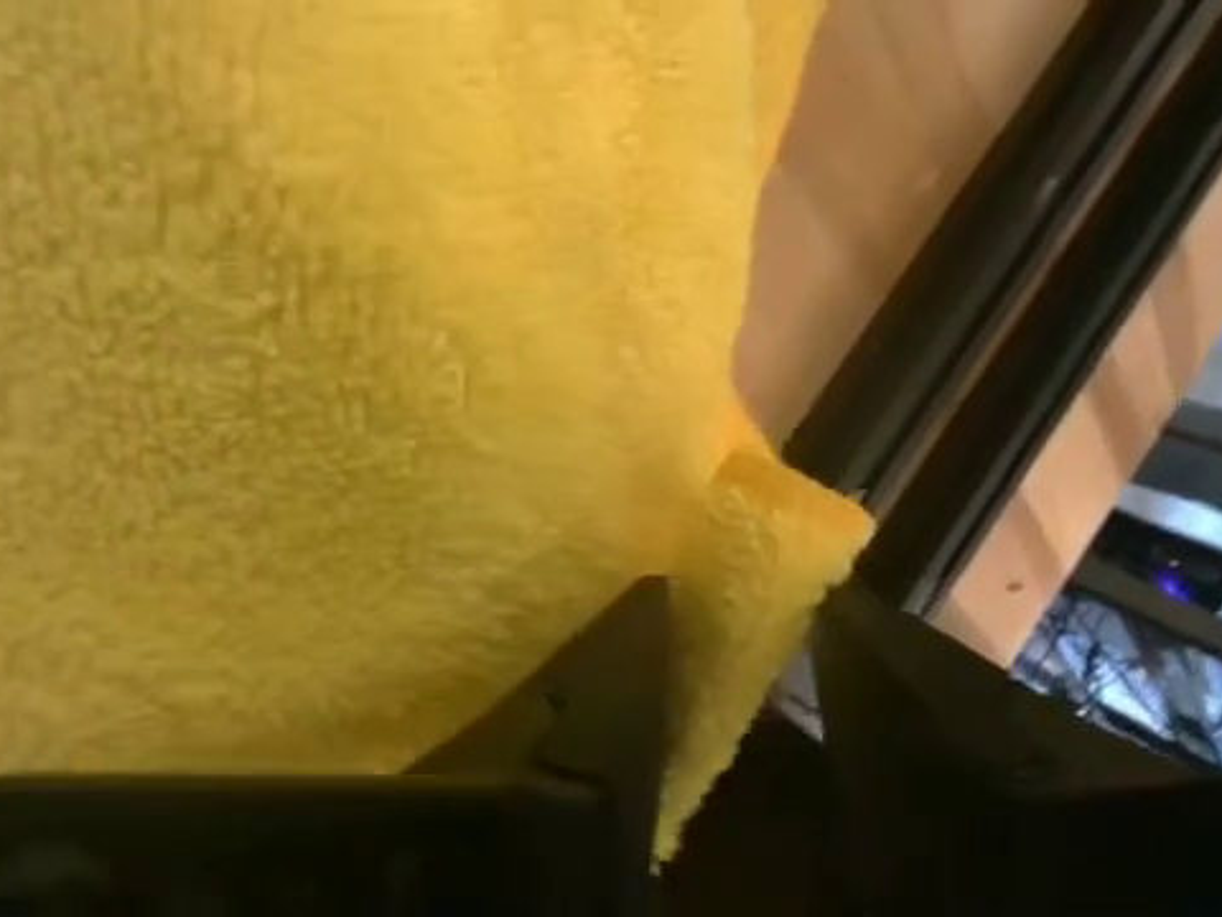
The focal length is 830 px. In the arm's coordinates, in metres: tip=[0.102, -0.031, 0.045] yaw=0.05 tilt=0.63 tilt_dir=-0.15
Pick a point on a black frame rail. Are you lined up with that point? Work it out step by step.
Black frame rail: pixel (991, 334)
Where the gripper would land if lowered straight down: (742, 604)
Gap right in the picture ~ 0.131 m
Gap up in the picture ~ -0.003 m
Picture right, in the arm's axes = (cos(yaw), sin(yaw)) = (cos(0.05), sin(0.05)) = (0.999, 0.050)
Picture up, in the arm's axes = (-sin(yaw), cos(yaw)) = (-0.050, 0.999)
Move = gap right * picture right + gap up * picture up = 0.131 * (0.999, 0.050) + (-0.003) * (-0.050, 0.999) = (0.131, 0.004) m
Goal = tip + move = (0.102, -0.031) + (0.131, 0.004) = (0.233, -0.027) m
Length of the move = sqrt(0.131**2 + 0.004**2) = 0.131 m
Lined up (within 0.02 m)? 0.131 >= 0.02, so no
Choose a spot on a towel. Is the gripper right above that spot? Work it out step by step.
Towel: pixel (762, 561)
Where the gripper would land if lowered straight down: (742, 604)
Gap right in the picture ~ 0.000 m
Gap up in the picture ~ 0.008 m
Picture right, in the arm's axes = (cos(yaw), sin(yaw)) = (cos(0.05), sin(0.05)) = (0.999, 0.050)
Picture up, in the arm's axes = (-sin(yaw), cos(yaw)) = (-0.050, 0.999)
Move = gap right * picture right + gap up * picture up = 0.000 * (0.999, 0.050) + 0.008 * (-0.050, 0.999) = (0.000, 0.008) m
Goal = tip + move = (0.102, -0.031) + (0.000, 0.008) = (0.102, -0.023) m
Length of the move = sqrt(0.000**2 + 0.008**2) = 0.008 m
Lined up (within 0.02 m)? 0.008 < 0.02, so yes
